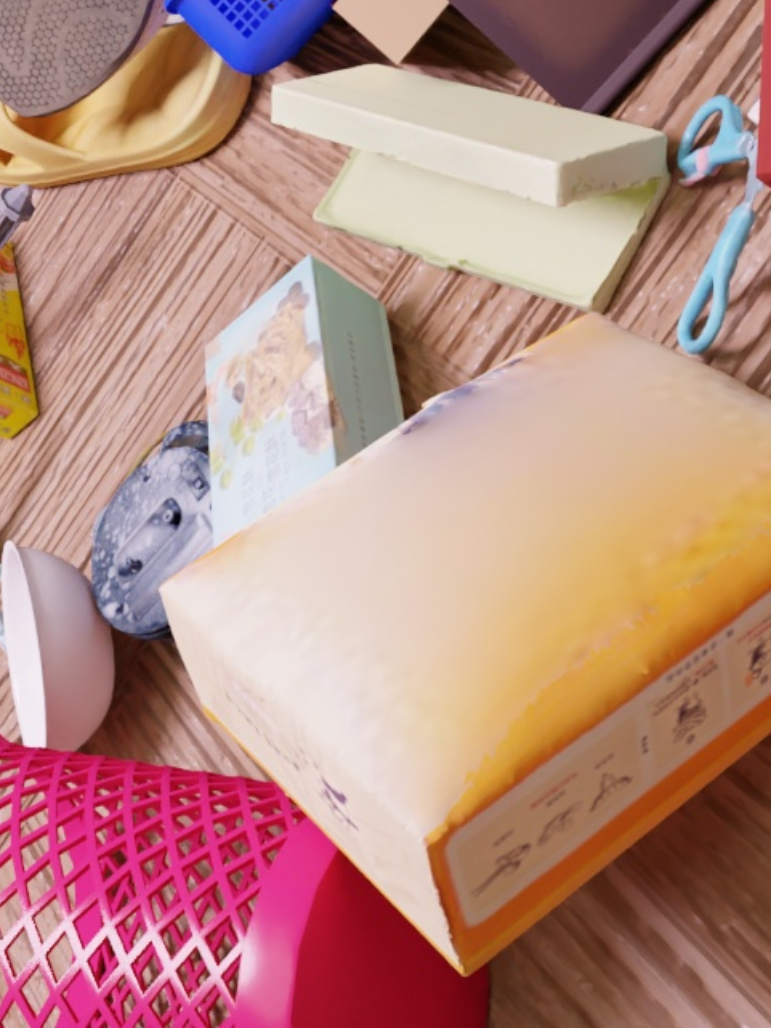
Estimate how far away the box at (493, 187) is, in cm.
64.6
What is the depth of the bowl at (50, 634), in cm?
69.9
